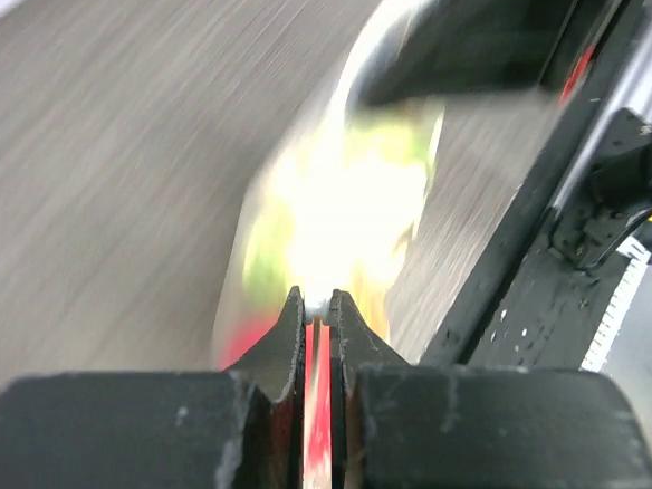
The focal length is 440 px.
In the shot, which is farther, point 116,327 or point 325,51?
point 325,51

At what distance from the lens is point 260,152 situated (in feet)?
1.30

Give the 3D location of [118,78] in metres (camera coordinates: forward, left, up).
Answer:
(0.378, 0.179, 0.143)

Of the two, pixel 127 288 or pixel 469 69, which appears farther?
pixel 127 288

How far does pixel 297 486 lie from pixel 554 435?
0.05 m

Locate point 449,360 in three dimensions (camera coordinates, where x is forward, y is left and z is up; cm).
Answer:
(41.4, -11.7, -10.9)

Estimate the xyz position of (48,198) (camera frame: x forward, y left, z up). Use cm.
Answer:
(35.1, 22.2, 3.7)

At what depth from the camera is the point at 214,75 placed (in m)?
0.40

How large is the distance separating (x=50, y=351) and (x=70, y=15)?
28.3 centimetres

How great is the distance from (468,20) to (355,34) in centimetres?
30.9

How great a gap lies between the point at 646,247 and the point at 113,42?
0.58 metres

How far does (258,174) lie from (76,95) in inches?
6.47

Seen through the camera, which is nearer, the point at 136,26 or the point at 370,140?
the point at 370,140

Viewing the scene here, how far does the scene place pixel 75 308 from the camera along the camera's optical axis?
344 mm

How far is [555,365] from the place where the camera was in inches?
16.71

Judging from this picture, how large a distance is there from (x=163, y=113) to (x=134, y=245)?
0.12 metres

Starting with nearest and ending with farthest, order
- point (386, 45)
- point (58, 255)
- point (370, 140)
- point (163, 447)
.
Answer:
point (163, 447), point (386, 45), point (370, 140), point (58, 255)

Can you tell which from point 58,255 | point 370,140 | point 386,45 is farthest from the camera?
point 58,255

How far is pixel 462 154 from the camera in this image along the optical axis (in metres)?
0.44

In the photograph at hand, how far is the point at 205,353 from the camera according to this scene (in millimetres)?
360

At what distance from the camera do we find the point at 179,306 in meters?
0.36

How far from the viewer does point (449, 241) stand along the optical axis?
1.392ft

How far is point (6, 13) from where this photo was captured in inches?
14.36
